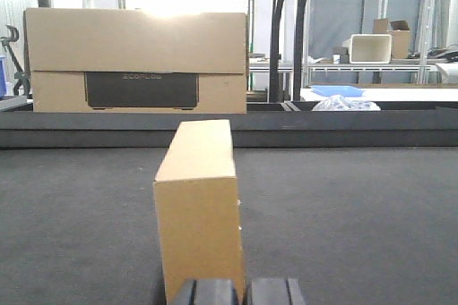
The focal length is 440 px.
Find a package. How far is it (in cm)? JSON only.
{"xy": [200, 216], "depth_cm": 28.9}
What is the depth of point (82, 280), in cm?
44.4
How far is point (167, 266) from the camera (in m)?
0.304
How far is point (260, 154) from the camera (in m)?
0.956
